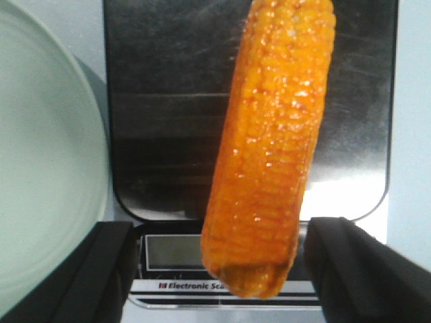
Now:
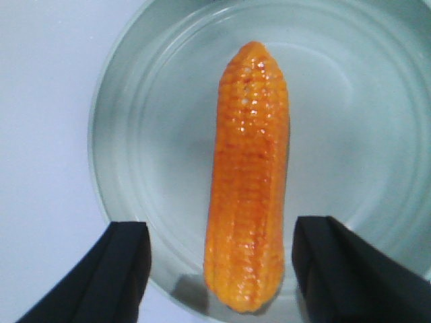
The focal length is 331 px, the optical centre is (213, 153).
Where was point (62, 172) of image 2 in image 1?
out of view
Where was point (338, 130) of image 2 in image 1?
[12, 124]
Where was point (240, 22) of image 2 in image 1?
out of view
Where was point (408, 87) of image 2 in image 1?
[46, 72]
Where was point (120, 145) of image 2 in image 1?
out of view
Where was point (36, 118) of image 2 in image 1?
out of view
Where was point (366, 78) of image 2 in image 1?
[14, 73]
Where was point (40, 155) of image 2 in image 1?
out of view
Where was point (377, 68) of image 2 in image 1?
[18, 63]
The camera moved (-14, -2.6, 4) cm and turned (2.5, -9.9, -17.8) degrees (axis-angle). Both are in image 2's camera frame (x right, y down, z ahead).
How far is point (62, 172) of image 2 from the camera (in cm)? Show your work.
In image 1: out of view, so can't triangulate
Depth by eye ~ 22.7 cm
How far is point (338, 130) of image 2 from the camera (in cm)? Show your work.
In image 1: (12, 124)
Lens distortion: small
Corrected for the turn = (12, 124) rotated by (-2.5, 9.9, 17.8) degrees = (98, 93)
Parallax in x = 98 - 338 = -240 px
Pixels from centre = 98 - 213 = -115 px
Depth = (focal length * move right - pixels from centre * move ahead) / parallax = (331 * (-14) - (-115) * 4) / (-240) = (-4634 - (-460)) / (-240) = -4174 / (-240) = 17.4 cm
